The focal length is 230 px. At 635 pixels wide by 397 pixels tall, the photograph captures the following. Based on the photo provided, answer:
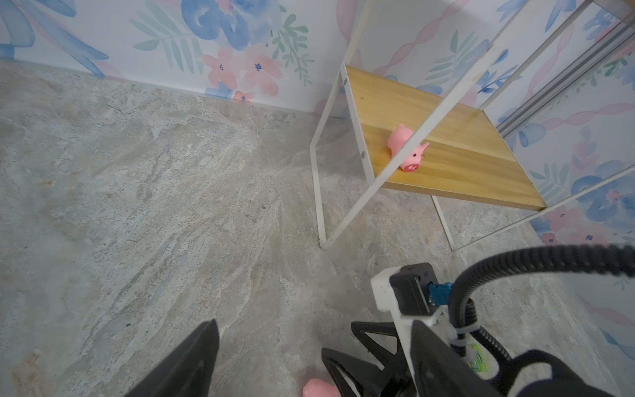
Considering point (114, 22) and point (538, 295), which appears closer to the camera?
point (114, 22)

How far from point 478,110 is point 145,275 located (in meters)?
0.575

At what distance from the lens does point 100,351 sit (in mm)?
216

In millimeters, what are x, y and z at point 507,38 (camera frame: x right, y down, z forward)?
(109, -86, 135)

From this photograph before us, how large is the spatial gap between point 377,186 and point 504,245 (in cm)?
47.3

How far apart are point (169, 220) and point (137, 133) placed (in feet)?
0.498

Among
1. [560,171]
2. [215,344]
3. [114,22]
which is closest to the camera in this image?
[215,344]

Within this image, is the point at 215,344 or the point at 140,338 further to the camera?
the point at 140,338

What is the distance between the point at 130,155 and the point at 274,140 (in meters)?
0.222

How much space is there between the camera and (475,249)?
48.5 cm

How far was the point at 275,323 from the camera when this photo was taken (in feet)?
0.926

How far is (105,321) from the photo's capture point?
0.748ft

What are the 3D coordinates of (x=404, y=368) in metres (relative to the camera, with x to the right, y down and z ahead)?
(0.074, 0.136, 0.195)

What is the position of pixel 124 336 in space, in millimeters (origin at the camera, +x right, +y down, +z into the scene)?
(-198, 132, 228)

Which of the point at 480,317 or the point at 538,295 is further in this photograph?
the point at 538,295

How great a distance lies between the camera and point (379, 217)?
17.03 inches

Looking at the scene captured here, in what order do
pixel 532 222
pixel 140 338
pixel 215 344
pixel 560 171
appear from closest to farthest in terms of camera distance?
1. pixel 215 344
2. pixel 140 338
3. pixel 560 171
4. pixel 532 222

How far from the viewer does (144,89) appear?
39.0 cm

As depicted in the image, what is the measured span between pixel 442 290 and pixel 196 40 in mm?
483

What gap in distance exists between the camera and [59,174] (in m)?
0.280

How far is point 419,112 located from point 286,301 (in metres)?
0.314

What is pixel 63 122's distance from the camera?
31.4 cm

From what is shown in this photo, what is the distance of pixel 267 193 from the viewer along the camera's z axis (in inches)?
14.68
